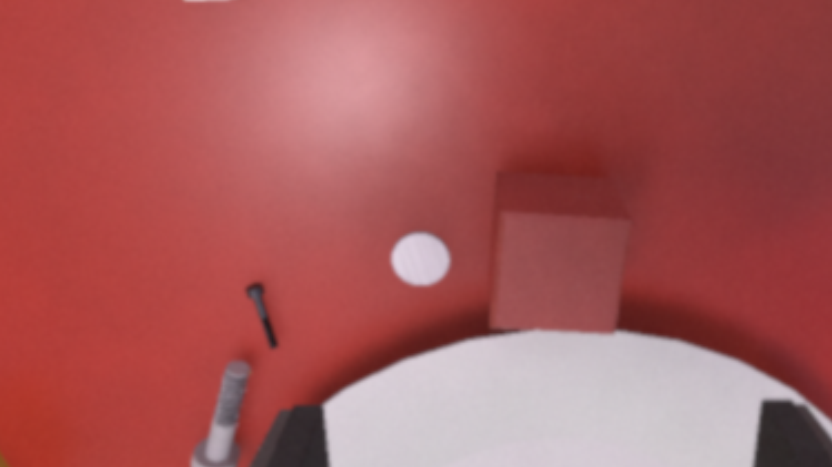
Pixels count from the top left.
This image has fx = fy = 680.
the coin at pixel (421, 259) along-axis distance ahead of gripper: 7.8 cm.
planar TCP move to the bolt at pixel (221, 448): 10.1 cm to the left, 6.0 cm down.
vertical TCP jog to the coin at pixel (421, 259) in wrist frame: 0.6 cm up.
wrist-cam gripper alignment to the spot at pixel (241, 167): 8.7 cm to the left, 3.7 cm up.
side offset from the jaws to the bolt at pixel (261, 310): 8.5 cm to the left.
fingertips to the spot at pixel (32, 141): 17.3 cm.
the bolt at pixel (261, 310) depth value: 21.9 cm.
